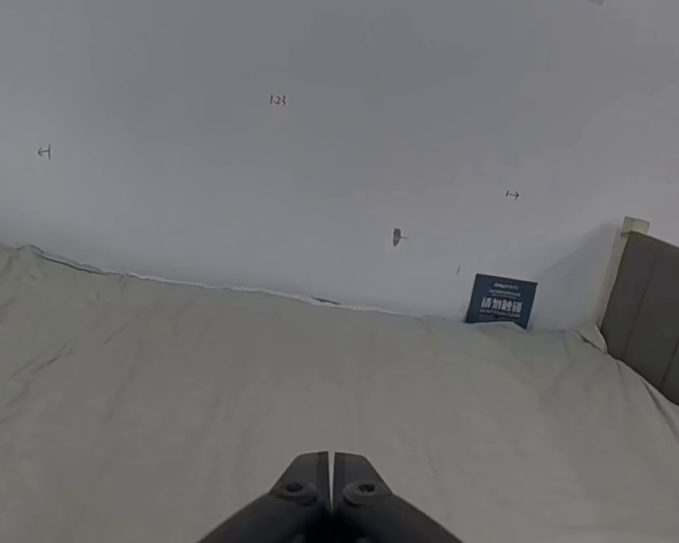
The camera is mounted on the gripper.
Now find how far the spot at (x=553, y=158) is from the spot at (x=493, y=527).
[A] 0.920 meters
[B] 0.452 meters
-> A
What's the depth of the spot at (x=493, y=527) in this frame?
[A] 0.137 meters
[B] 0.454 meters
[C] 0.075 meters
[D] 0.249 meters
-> B
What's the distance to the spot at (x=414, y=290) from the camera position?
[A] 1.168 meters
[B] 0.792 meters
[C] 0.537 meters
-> A
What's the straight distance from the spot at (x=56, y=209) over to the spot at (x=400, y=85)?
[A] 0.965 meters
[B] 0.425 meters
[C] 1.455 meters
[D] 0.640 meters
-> A
